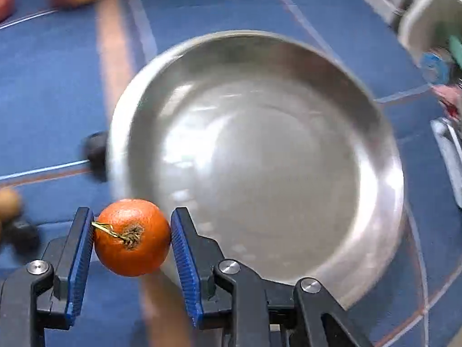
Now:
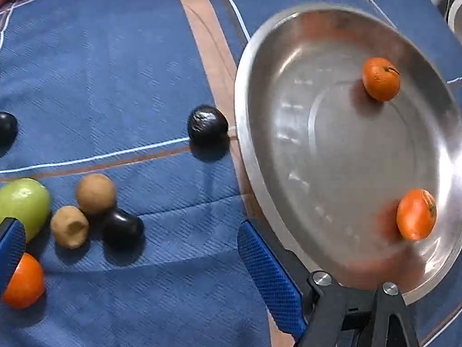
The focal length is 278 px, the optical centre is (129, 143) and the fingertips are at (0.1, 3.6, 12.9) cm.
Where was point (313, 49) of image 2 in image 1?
[220, 75]
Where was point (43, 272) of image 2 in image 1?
out of view
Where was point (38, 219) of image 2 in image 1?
out of view
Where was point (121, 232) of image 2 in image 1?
[22, 236]
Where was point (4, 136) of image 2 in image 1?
out of view
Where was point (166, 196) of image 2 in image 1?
[64, 209]
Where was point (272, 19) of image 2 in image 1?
[176, 49]
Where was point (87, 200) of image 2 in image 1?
out of view
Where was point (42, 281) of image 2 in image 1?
out of view
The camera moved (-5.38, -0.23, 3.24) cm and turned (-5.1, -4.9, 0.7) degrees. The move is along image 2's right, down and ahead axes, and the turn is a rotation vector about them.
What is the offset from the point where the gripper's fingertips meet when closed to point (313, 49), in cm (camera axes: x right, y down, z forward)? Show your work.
Same point in image 1: (220, 75)
Lens distortion: too large to triangulate
Depth by eye: about 18.3 cm
Right of the camera: about 15.2 cm
Down from the camera: about -7.8 cm
Offset = (right, down, depth) - fingertips = (15.2, -7.8, 18.3) - (0.1, 3.6, 12.9) = (15.1, -11.4, 5.4) cm
Is that point where the fingertips would close? no
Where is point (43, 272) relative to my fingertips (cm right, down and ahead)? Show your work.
Same point in image 1: out of view, so can't triangulate
Depth by eye: about 15.7 cm
Right of the camera: about -5.5 cm
Down from the camera: about 8.2 cm
Offset = (right, down, depth) - fingertips = (-5.5, 8.2, 15.7) - (0.1, 3.6, 12.9) = (-5.6, 4.6, 2.8) cm
Is that point where the fingertips would close? no
